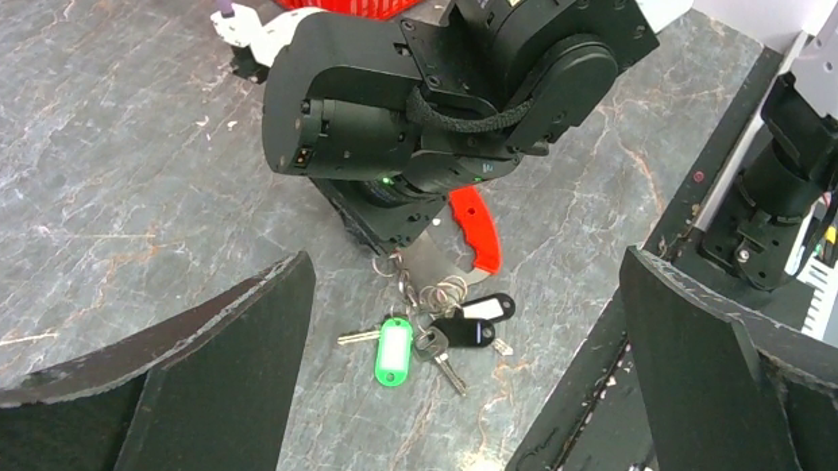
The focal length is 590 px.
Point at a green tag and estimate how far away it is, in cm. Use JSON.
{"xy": [396, 336], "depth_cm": 41.2}
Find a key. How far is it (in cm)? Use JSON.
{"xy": [431, 343], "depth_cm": 41.8}
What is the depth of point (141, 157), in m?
0.480
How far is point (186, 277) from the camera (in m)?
0.423
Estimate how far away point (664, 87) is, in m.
0.629
